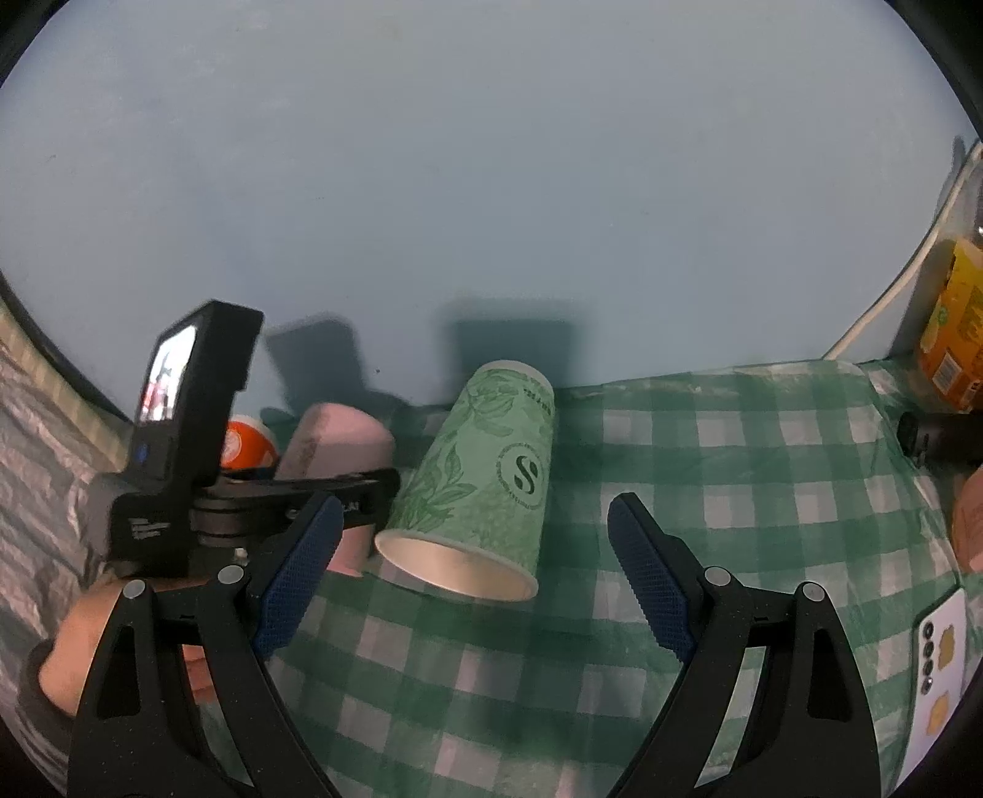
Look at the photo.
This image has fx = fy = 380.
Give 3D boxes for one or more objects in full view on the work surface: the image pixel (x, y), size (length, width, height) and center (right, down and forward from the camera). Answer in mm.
- green paper cup: [469, 520]; [134, 88, 84]; [-9, 41, 216] mm

